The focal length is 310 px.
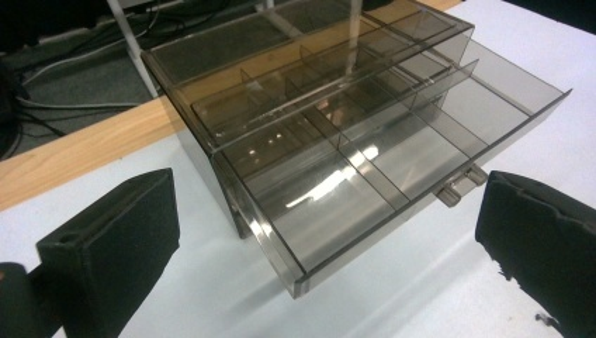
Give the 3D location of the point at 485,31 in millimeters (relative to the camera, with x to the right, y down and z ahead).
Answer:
(266, -196, 430)

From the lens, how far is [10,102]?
1221 mm

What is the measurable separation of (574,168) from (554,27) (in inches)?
10.78

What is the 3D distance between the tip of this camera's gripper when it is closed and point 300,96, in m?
0.099

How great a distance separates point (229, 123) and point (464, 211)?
0.206 metres

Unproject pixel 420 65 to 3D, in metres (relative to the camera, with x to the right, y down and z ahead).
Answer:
(0.097, -0.082, 0.240)

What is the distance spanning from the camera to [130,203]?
2.74 inches

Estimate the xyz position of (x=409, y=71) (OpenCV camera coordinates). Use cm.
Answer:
(8.6, -7.6, 23.6)

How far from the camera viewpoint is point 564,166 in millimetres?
283

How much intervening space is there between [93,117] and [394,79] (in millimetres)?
1410

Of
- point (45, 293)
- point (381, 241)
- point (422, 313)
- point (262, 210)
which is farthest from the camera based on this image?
point (381, 241)

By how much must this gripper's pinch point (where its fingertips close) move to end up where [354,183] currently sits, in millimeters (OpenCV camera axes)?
(42, 5, 163)

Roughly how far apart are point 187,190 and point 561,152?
1.174 ft

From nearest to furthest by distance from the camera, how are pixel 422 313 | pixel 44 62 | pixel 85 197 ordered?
pixel 422 313 → pixel 85 197 → pixel 44 62

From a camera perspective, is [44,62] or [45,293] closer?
[45,293]

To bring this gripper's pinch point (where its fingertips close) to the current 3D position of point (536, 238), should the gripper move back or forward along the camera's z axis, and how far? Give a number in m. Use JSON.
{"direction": "back", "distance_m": 0.046}

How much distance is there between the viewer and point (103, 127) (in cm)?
36.0

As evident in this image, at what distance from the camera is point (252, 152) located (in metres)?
0.188

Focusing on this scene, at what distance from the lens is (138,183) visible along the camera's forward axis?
0.079 m

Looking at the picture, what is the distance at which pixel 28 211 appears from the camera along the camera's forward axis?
0.268 meters

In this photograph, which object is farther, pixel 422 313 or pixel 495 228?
pixel 422 313

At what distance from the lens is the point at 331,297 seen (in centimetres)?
21.8

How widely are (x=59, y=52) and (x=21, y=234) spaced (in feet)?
5.875

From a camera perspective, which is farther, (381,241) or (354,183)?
(354,183)

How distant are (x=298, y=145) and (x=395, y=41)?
0.116 m

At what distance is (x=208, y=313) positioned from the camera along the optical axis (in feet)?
0.701

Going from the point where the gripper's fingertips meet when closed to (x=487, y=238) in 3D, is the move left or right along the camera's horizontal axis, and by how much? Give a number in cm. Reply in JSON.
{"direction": "right", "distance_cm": 4.1}
